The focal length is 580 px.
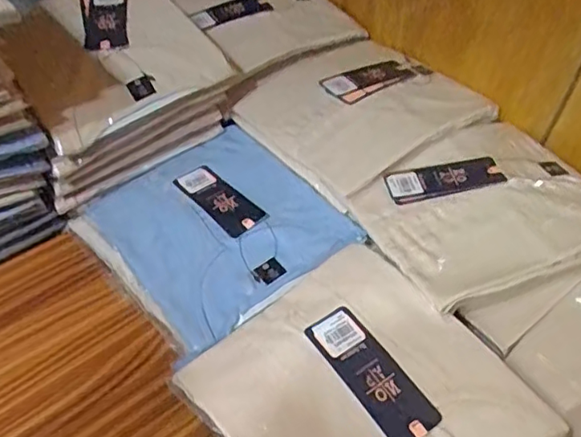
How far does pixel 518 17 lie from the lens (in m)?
0.63

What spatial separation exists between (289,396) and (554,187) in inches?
13.79

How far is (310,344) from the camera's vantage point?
0.47 m

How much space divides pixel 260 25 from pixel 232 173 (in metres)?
0.24

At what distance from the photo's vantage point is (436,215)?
1.871ft

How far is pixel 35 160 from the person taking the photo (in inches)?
22.95

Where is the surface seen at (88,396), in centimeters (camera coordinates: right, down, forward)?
(-19.2, 16.9, 55.1)

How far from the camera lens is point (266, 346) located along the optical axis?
1.560 feet

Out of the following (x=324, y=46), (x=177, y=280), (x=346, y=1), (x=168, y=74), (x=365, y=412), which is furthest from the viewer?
(x=346, y=1)

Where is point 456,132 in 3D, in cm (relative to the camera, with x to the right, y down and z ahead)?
(18.5, -9.7, 64.7)

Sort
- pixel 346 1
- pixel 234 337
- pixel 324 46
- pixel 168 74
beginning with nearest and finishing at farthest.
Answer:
pixel 234 337
pixel 168 74
pixel 324 46
pixel 346 1

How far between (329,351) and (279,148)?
10.16 inches

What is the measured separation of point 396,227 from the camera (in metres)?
0.56

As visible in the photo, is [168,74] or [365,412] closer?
[365,412]

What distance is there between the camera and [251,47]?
29.90 inches

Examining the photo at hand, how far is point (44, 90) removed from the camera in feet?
1.88

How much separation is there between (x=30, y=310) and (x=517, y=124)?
1.933 ft

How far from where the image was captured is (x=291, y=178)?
0.64m

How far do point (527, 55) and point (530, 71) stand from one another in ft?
0.06

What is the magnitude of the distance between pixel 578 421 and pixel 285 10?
612 millimetres

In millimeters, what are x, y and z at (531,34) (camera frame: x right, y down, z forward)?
(261, -199, 627)

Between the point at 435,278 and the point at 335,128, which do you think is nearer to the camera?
the point at 435,278

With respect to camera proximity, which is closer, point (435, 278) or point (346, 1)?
point (435, 278)
